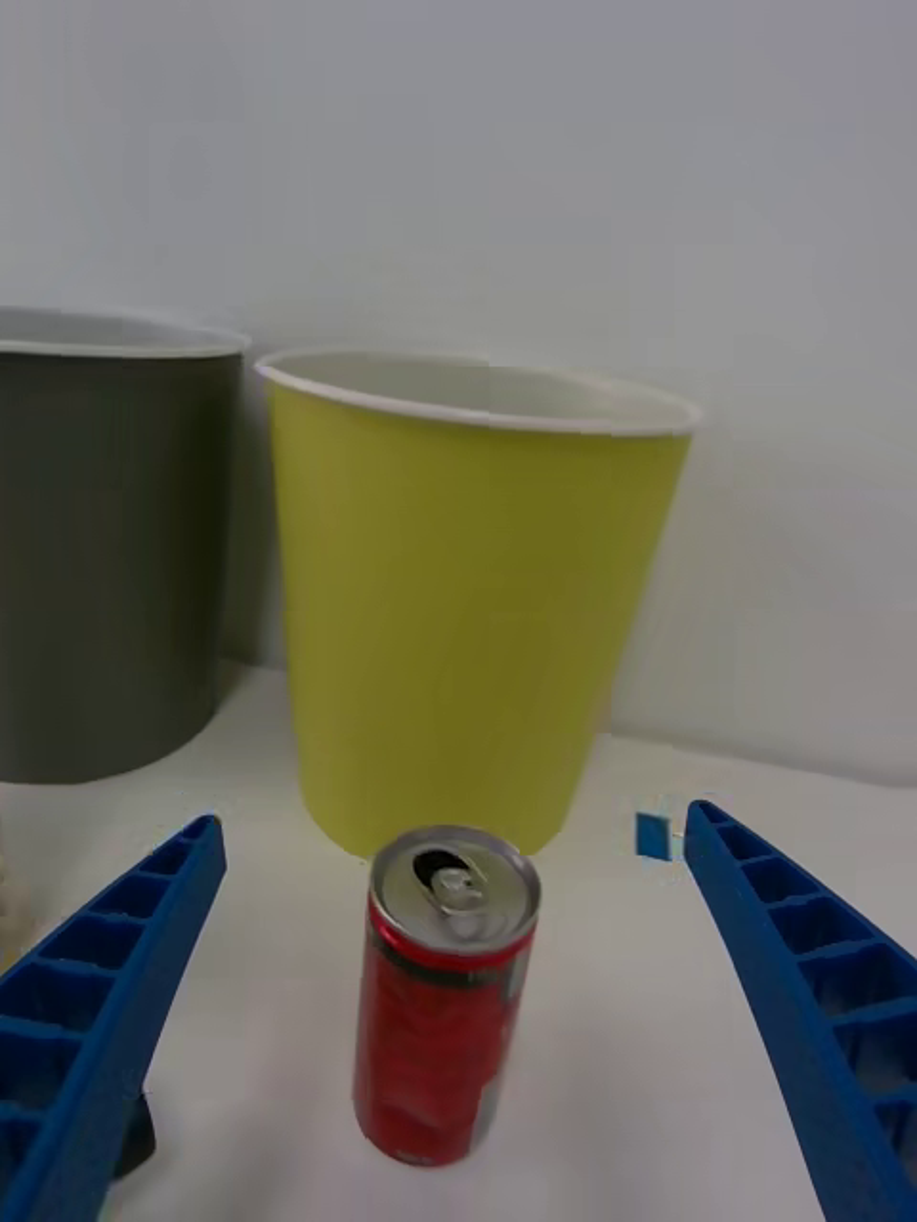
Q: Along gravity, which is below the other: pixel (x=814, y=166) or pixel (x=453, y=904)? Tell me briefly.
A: The one that's lower is pixel (x=453, y=904).
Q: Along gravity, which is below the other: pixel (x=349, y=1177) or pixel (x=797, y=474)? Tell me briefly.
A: The one that's lower is pixel (x=349, y=1177).
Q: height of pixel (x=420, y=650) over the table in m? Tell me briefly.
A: Relative to the table, the height of pixel (x=420, y=650) is 0.126 meters.
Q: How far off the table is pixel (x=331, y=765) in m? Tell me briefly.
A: Relative to the table, the height of pixel (x=331, y=765) is 0.047 meters.
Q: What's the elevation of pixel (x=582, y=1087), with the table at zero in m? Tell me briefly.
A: Relative to the table, the height of pixel (x=582, y=1087) is 0.000 meters.
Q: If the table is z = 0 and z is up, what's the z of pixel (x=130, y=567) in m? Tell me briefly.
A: Relative to the table, the height of pixel (x=130, y=567) is 0.126 meters.
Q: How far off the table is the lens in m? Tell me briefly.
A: The lens's height over the table is 0.270 meters.
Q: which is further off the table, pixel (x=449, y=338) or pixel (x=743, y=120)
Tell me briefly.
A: Of pixel (x=449, y=338) and pixel (x=743, y=120), pixel (x=743, y=120) is higher.
